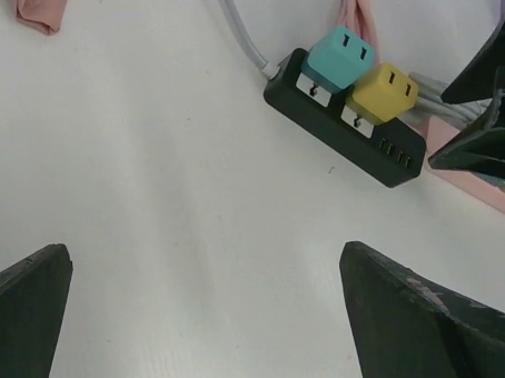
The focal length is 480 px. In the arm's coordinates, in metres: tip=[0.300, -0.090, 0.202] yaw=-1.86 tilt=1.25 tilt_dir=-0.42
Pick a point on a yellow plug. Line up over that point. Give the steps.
Yellow plug: pixel (385, 92)
Spot straight below the gripper: (98, 311)
Offset right in the picture ≈ 0.208 m
Offset up in the picture ≈ 0.175 m
Picture right, in the arm's axes = (cos(yaw), sin(yaw)) = (cos(-1.86), sin(-1.86)) = (-0.285, -0.958)
Picture up, in the arm's axes = (-sin(yaw), cos(yaw)) = (0.958, -0.285)
Move = offset right × picture right + offset up × picture up = 0.208 × (-0.285, -0.958) + 0.175 × (0.958, -0.285) = (0.108, -0.249) m
Goal = tip + move = (0.300, -0.090) + (0.108, -0.249) = (0.408, -0.339) m
Length of the move = √(0.108² + (-0.249)²) = 0.271 m
Lined up before the move (within 0.02 m)? 0.271 ≥ 0.02, so no
